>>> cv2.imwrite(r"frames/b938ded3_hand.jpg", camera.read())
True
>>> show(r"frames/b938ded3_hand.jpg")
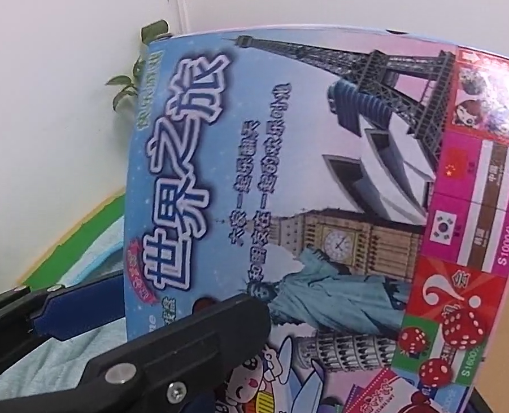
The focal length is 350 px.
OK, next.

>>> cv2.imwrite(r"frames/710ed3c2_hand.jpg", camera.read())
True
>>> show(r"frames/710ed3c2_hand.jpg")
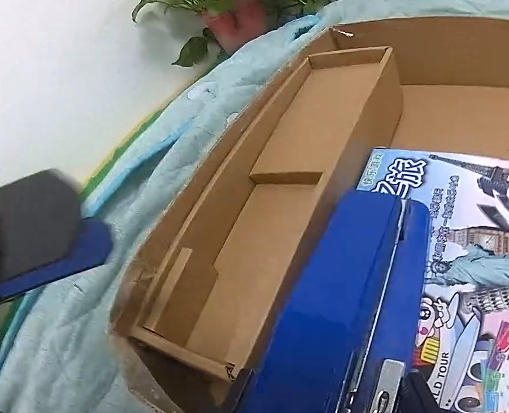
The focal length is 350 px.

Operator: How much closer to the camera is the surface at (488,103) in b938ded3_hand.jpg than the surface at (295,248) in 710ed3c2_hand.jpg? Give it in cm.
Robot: 9 centimeters
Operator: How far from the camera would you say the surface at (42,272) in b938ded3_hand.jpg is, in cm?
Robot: roughly 65 centimeters
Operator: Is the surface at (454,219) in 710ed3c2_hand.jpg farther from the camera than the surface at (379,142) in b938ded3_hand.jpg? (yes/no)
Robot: yes
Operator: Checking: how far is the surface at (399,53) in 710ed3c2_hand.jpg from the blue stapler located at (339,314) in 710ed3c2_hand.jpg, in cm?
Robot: roughly 33 centimeters
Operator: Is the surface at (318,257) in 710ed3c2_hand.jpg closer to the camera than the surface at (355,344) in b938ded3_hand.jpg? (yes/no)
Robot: no
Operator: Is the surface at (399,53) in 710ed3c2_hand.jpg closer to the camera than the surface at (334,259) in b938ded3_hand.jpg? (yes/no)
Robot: no
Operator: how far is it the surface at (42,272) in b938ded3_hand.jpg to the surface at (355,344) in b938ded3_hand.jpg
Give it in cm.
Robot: roughly 76 centimeters
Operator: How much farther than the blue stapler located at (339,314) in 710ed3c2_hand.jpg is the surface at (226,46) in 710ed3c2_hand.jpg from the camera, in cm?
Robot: roughly 72 centimeters
